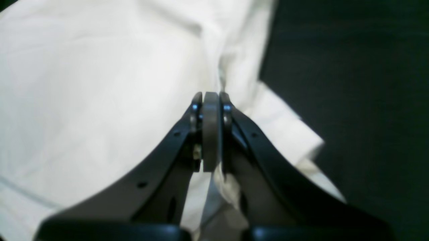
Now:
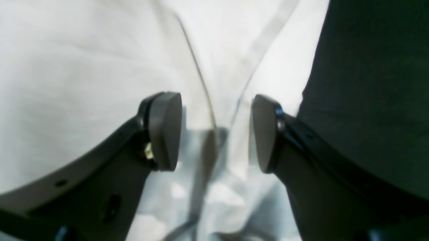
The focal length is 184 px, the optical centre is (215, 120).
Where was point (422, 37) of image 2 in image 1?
out of view
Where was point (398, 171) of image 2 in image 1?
[407, 81]
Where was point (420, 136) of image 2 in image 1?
[423, 37]
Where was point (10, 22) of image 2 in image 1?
[71, 32]
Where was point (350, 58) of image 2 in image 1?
out of view
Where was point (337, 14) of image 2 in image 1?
out of view
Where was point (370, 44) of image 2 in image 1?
out of view
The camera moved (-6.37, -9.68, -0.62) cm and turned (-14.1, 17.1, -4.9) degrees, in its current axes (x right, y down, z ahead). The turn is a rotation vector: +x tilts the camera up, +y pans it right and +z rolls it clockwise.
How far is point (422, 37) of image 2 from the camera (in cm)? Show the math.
In image 1: out of view, so can't triangulate
Estimated depth ≈ 14.9 cm
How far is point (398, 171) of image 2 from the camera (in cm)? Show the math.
In image 1: (407, 81)
Lens distortion: small
Without the rotation = (407, 81) rotated by (14.1, -17.1, 4.9) degrees = (329, 57)
Shift in y = 57 - 171 = -114 px
Pixels from centre = 57 - 120 = -63 px
Depth = (focal length * move down - pixels from centre * move ahead) / shift = (184 * (-9.68) - (-63) * (-0.62)) / (-114) = (-1781.12 - 39.06) / (-114) = -1820.18 / (-114) = 16.0 cm
